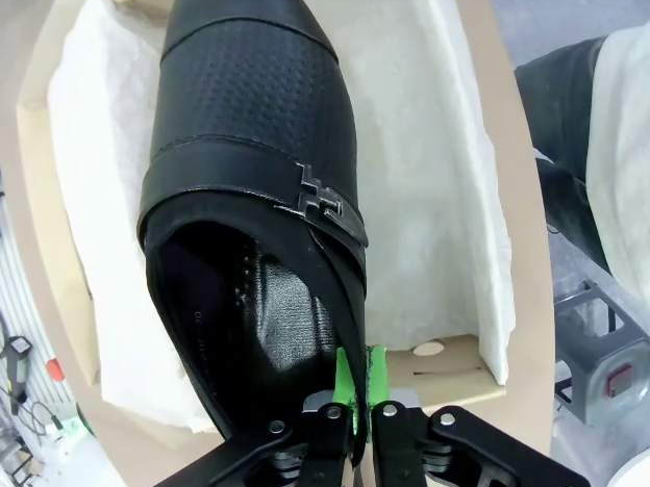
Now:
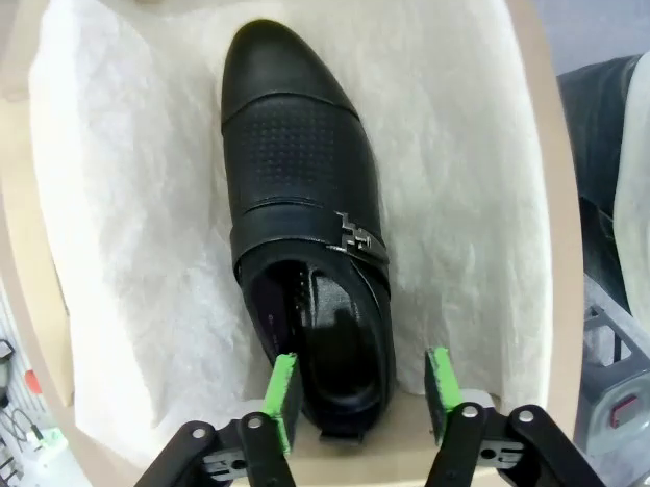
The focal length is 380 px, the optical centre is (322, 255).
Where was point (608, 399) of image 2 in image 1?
[603, 368]
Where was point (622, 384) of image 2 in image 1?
[615, 354]
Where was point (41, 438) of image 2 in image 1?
[61, 428]
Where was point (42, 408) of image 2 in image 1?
[62, 398]
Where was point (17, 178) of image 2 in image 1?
[41, 178]
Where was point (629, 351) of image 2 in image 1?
[622, 322]
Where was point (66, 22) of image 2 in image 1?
[95, 41]
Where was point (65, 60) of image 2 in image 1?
[98, 74]
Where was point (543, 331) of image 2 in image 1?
[493, 268]
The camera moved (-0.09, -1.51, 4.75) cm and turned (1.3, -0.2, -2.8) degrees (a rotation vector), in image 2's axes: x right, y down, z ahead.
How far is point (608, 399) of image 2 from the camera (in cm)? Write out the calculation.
In image 1: (603, 368)
Lens distortion: too large to triangulate
Estimated depth ≈ 72.1 cm
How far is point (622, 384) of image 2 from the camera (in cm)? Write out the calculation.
In image 1: (615, 354)
Lens distortion: too large to triangulate
Estimated depth ≈ 70.8 cm
